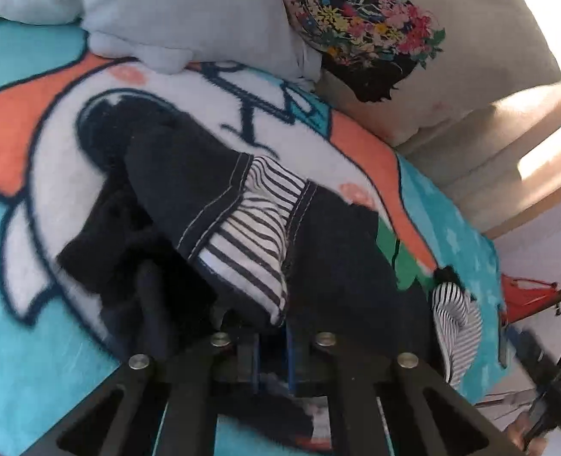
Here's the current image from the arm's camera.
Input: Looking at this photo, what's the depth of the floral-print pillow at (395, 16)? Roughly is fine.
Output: 161 millimetres
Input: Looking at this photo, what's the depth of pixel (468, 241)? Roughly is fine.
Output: 452 millimetres
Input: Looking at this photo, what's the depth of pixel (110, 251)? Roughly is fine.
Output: 99 millimetres
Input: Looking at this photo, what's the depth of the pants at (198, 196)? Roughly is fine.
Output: 102 millimetres
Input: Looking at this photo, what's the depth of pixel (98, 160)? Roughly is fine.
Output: 127 millimetres
